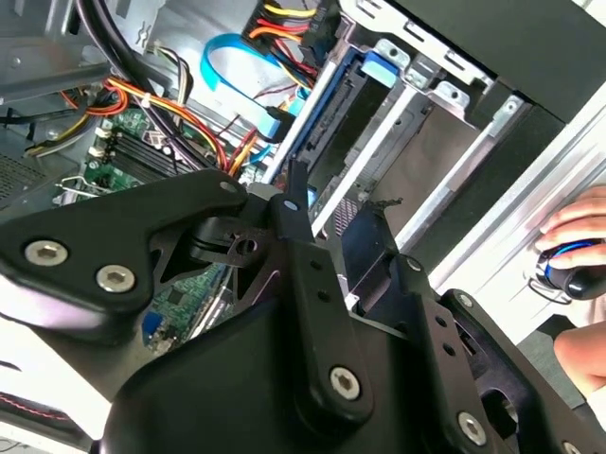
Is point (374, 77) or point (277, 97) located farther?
point (277, 97)

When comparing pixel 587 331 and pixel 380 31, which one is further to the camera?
pixel 587 331

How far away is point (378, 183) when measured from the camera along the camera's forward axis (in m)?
0.361

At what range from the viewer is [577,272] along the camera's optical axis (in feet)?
1.158

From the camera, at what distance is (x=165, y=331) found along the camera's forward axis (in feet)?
1.458

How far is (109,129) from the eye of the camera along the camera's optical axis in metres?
0.331

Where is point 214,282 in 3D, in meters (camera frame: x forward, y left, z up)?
(0.398, 0.093, -0.061)

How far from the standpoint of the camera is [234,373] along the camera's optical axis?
0.063 m

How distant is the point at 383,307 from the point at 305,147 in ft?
0.366

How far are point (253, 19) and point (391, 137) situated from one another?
0.198m

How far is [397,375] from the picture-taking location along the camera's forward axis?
0.261 ft

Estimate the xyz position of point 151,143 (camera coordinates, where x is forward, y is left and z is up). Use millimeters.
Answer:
(337, 136, 74)

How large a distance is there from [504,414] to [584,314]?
0.680 metres

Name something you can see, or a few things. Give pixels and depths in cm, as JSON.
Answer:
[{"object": "blue rail", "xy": [316, 113], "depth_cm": 19.5}]

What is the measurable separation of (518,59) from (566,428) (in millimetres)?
141

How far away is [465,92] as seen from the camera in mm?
176

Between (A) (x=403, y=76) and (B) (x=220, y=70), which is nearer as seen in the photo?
(A) (x=403, y=76)

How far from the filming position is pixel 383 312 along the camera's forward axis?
0.112m
